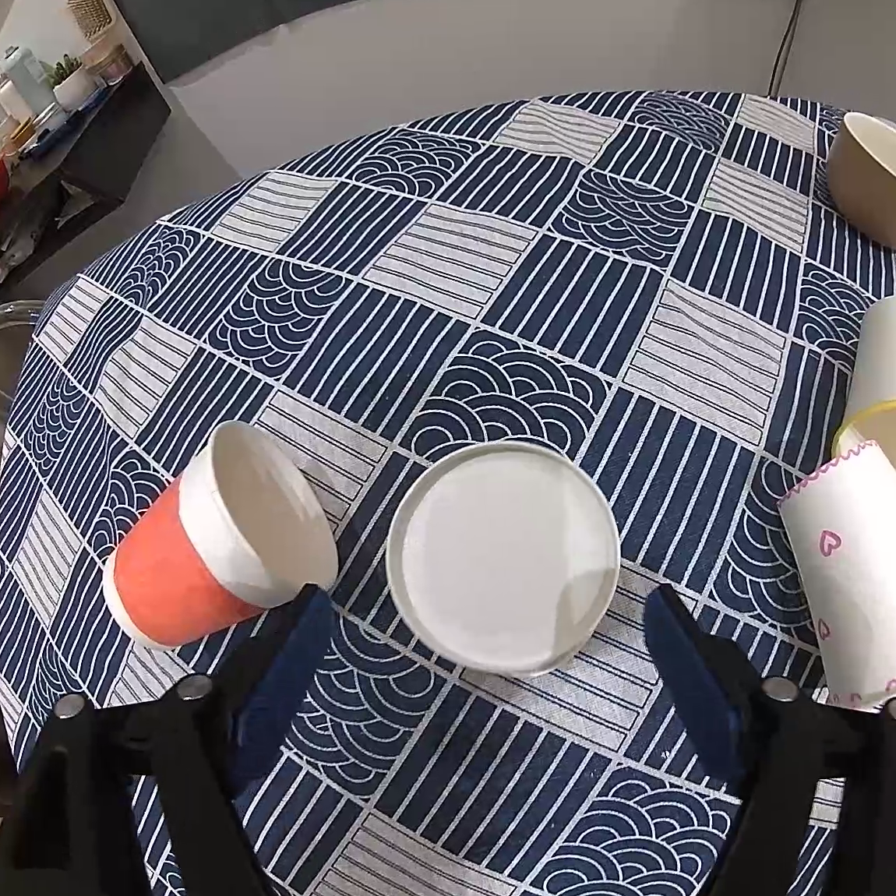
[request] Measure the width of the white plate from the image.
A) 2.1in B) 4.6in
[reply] A)
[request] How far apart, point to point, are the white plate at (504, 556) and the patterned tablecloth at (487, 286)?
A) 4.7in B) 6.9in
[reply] B)
